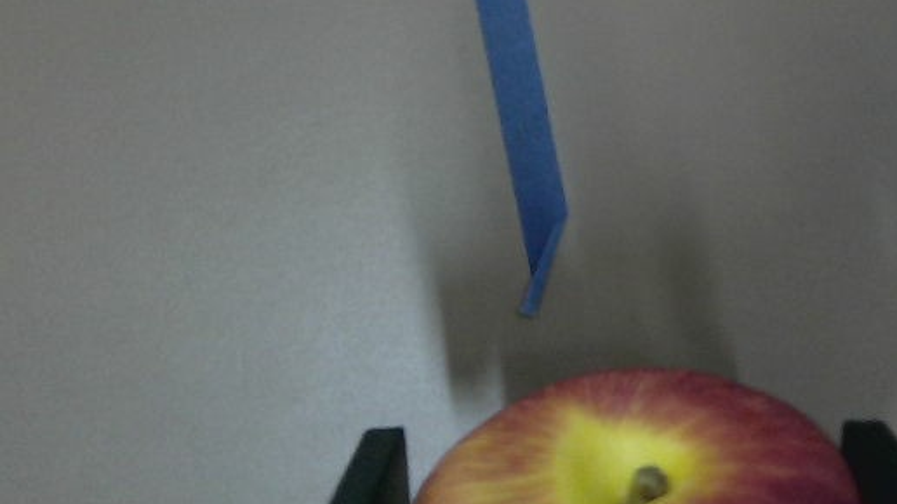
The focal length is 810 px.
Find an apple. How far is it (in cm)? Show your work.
Pixel: (635, 471)
Edges: (431, 472), (849, 472)
Apparent size = 849 - 431 = 418 px
Actual size ~ 6.5 cm
Depth = focal length * actual size / apparent size = 810 * 6.5 / 418 = 12.6 cm
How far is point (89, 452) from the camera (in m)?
0.177
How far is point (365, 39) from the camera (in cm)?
16.3
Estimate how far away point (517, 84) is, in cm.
16.2
